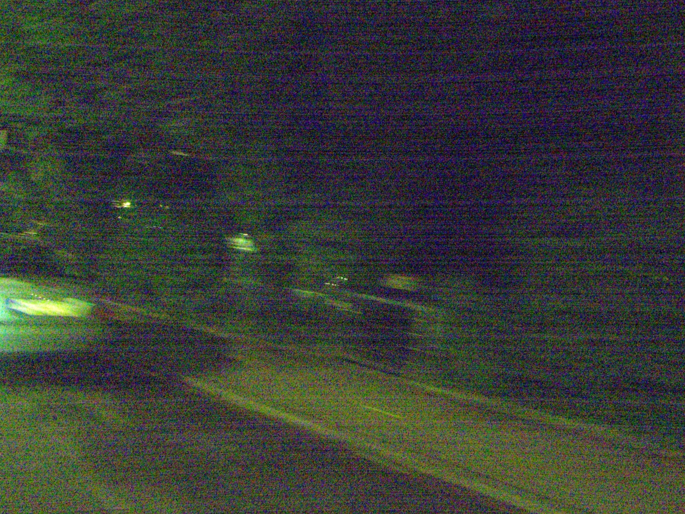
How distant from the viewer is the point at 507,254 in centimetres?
1206

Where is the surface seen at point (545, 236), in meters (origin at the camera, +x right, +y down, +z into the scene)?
(2.61, -0.25, 5.76)

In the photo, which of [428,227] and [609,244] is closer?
[609,244]

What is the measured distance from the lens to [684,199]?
479cm

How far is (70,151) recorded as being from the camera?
1287 cm

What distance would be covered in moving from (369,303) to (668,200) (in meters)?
4.83

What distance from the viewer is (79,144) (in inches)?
511

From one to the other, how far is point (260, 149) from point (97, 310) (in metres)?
3.68

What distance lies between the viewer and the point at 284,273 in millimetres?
8573

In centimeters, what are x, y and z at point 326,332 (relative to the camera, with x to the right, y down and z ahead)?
(-29, 133, 832)

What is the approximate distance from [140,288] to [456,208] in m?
7.77

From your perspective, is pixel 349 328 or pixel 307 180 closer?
pixel 349 328

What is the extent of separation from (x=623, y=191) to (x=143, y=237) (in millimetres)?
8929

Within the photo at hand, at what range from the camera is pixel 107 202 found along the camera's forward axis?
10987 mm

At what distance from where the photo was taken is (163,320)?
29.7ft

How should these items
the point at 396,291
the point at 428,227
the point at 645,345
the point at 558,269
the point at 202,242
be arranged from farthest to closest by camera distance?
the point at 428,227 > the point at 202,242 > the point at 396,291 > the point at 558,269 > the point at 645,345

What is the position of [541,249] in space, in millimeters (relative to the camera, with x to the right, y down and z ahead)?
(2569, -97, 5791)

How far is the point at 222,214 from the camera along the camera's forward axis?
903cm

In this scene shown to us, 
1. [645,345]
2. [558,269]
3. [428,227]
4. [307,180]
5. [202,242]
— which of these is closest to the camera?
[645,345]

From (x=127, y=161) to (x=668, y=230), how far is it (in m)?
11.3

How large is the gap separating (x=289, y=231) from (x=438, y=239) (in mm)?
5927

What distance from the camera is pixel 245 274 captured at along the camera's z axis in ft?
27.8

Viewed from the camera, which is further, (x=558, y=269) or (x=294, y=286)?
(x=294, y=286)
